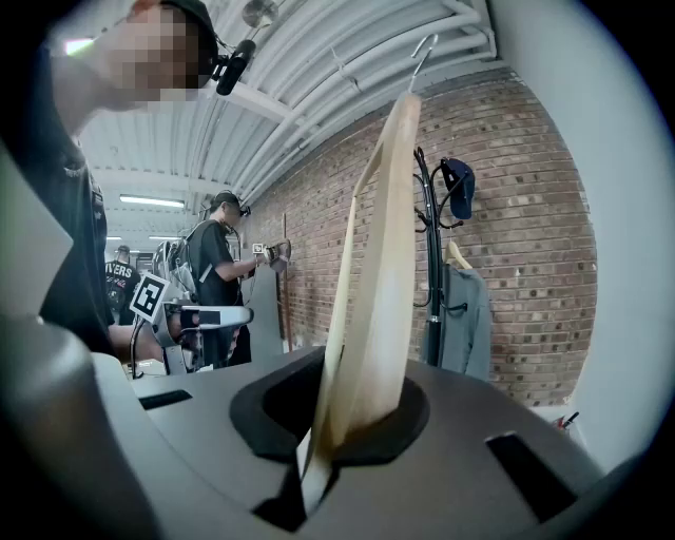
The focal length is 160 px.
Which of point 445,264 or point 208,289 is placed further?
point 208,289

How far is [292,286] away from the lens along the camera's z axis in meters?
1.753

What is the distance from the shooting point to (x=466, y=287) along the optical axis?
18.04 inches

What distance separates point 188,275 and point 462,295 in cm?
131.3

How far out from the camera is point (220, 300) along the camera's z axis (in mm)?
774

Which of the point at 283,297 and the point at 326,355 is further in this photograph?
the point at 283,297

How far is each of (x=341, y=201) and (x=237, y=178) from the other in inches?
87.39

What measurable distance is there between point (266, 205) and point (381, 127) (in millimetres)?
1874

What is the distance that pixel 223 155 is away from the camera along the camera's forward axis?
1686mm

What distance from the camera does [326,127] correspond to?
1.223 metres

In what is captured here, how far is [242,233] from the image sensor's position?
297.8cm

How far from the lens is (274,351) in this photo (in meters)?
1.790

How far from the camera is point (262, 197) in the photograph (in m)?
2.338

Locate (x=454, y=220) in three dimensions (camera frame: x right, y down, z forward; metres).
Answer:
(0.650, -0.255, 0.755)

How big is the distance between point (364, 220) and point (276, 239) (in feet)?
4.224

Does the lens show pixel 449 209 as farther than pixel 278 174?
No

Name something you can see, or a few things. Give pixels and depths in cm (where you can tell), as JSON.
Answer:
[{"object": "grey jacket", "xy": [464, 316], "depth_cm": 46.3}, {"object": "dark cap", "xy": [457, 185]}, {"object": "hanger", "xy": [380, 285]}]

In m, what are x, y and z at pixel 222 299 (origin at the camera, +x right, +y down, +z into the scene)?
(-0.650, 0.183, 0.779)
